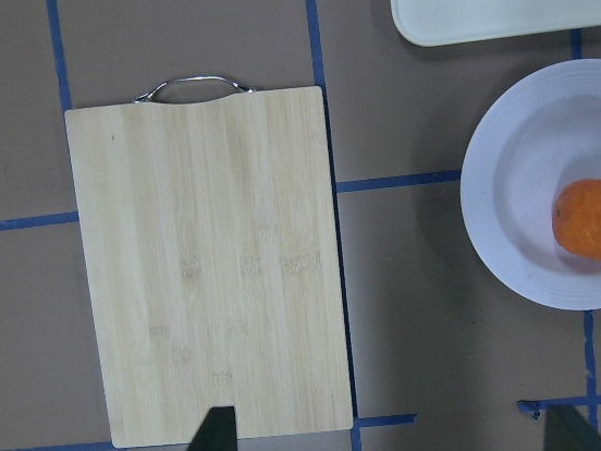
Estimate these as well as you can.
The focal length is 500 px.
Determine the axial distance between the fingertips and the orange. In centimeters, please.
I'd say 27.0 centimeters.
Project the fingertip-to-round plate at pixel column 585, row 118 vector onto the approach axis: how long is it, in centimeters?
Something like 32.3 centimeters.
How much should the claw move across and up or down to aim at the orange, in centimeters?
Jog 19.6 centimeters to the right and 4.7 centimeters up.
Give the up/down error between the gripper's forward axis and the round plate, measured in the wrist camera view. In centimeters, please.
It's 13.2 centimeters up.
With respect to the gripper, is the round plate located on the left or on the right?
Hmm, right.
